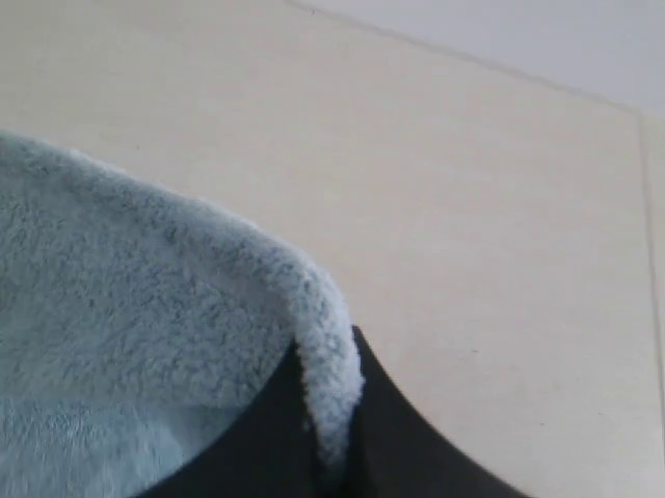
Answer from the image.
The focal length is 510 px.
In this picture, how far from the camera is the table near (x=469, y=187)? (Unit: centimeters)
46.4
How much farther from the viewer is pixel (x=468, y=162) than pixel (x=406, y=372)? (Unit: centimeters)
7.6
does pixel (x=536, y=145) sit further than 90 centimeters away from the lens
No.
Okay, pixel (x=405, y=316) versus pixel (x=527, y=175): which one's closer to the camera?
pixel (x=405, y=316)
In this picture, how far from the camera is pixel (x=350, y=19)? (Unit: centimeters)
48.1
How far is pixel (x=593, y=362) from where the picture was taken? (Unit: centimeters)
44.5
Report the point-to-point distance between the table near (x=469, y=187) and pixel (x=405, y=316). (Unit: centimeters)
13.8
